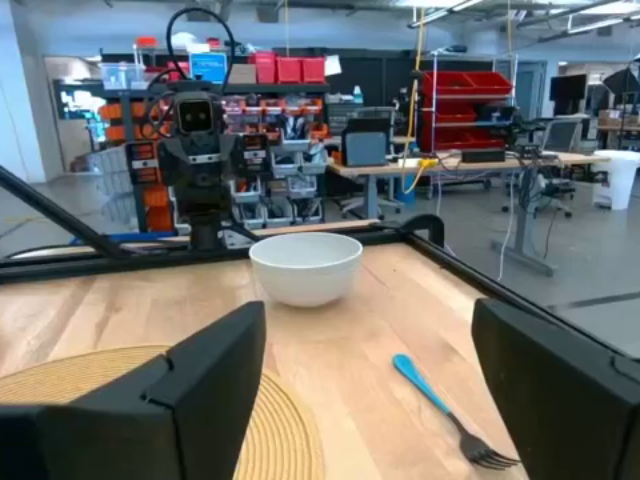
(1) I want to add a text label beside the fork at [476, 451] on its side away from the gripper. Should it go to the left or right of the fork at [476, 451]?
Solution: right
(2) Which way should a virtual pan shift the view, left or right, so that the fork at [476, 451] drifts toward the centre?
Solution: right
